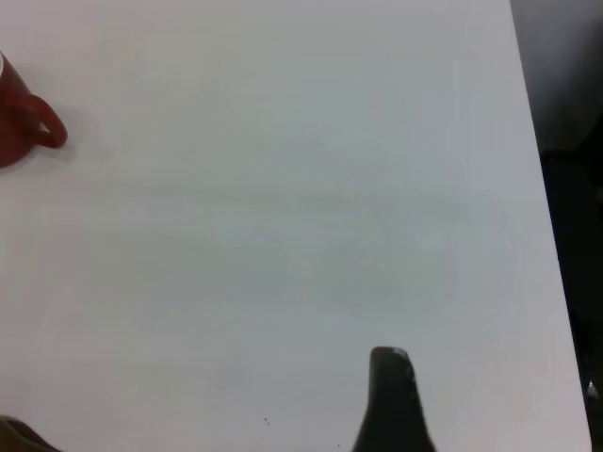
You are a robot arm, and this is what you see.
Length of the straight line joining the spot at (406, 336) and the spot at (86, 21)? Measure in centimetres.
48.9 centimetres
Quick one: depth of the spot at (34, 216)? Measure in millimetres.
526 millimetres
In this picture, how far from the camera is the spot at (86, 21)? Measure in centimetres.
64.7 centimetres
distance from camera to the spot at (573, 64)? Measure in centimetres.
116.7 centimetres
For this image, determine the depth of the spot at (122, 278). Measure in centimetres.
50.0 centimetres
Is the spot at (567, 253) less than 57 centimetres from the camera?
no
